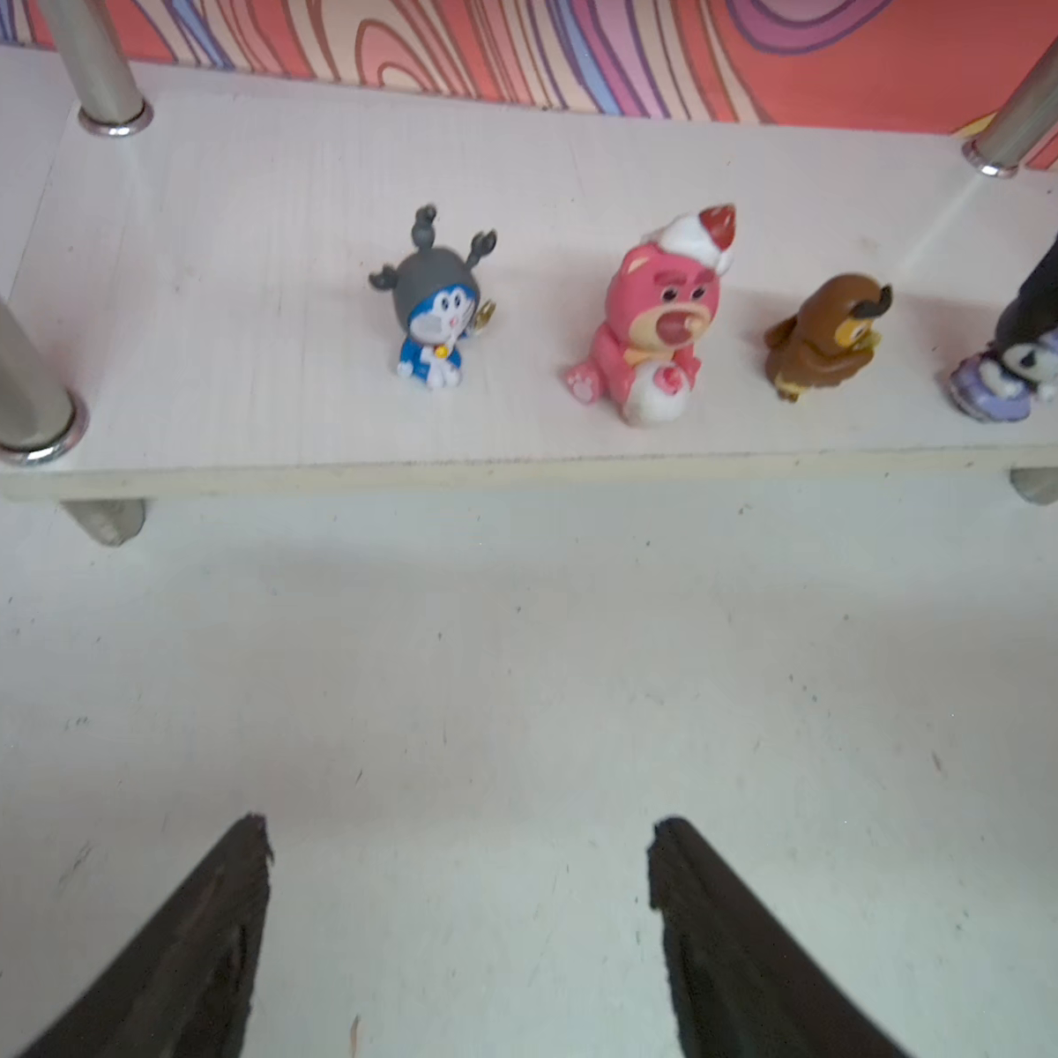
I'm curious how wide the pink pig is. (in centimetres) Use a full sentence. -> Edge to edge, the pink pig spans 3.3 centimetres.
